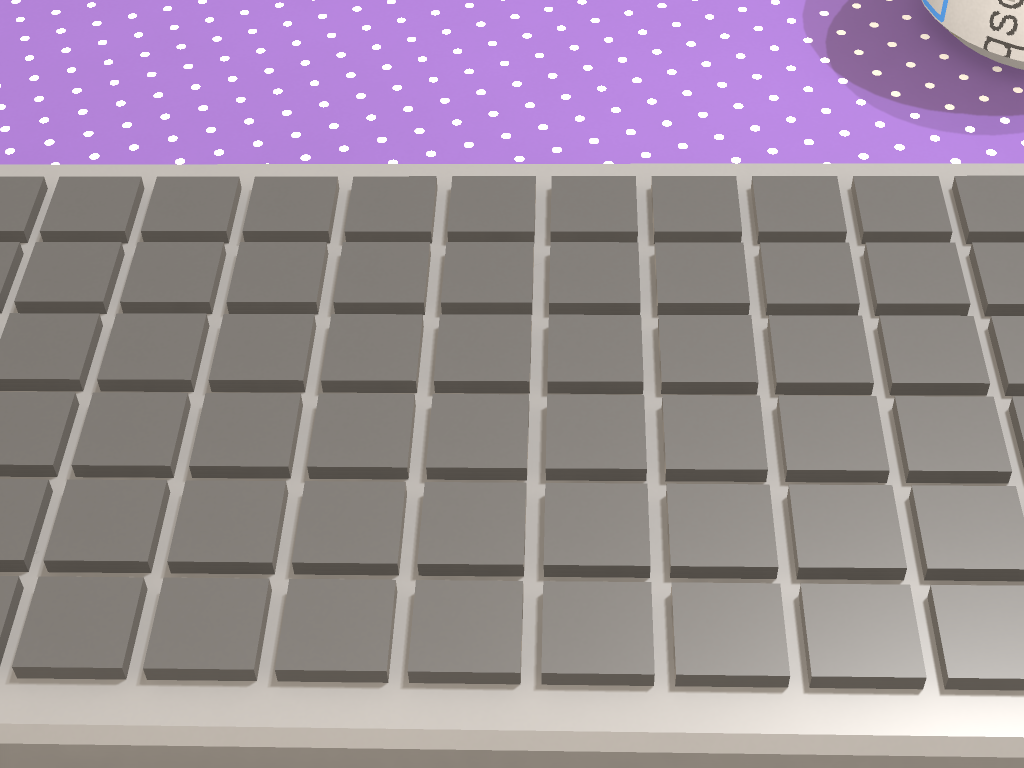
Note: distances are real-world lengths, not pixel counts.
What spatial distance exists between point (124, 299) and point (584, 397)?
0.085 metres

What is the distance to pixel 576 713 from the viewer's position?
21.9cm

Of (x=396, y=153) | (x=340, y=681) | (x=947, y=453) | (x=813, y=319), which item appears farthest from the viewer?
(x=396, y=153)

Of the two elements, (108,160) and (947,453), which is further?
(108,160)

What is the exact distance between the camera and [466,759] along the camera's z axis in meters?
0.220

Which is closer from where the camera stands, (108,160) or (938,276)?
(938,276)

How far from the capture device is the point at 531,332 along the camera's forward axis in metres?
0.270

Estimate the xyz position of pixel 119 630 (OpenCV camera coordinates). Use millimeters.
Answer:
(-57, 36, 227)

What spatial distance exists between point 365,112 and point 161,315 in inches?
3.44

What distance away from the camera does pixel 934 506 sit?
0.784 feet

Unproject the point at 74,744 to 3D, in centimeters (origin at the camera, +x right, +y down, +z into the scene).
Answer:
(-6.2, 5.1, 22.0)

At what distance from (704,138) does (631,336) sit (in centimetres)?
8.1

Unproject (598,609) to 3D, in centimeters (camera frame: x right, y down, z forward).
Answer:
(1.3, 3.3, 22.7)

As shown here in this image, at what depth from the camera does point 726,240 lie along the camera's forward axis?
28.6 centimetres

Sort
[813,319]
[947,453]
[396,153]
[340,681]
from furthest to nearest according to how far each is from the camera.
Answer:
[396,153] > [813,319] > [947,453] > [340,681]

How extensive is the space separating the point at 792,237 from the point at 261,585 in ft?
0.387

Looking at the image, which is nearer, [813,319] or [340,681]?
[340,681]

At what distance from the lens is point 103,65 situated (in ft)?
1.164

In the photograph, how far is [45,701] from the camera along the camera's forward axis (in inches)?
8.76

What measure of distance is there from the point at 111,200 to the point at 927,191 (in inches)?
6.05

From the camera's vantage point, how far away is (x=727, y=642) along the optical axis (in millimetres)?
223

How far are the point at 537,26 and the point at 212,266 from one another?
0.386 feet

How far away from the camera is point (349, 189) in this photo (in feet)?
0.984
